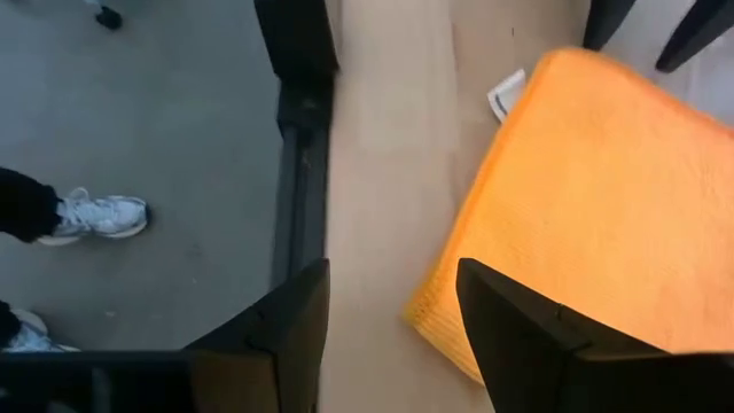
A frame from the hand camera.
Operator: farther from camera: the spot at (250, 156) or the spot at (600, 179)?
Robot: spot at (250, 156)
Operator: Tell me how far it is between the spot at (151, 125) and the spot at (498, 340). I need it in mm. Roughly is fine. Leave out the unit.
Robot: 1107
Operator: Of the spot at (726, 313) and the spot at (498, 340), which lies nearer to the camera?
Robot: spot at (498, 340)
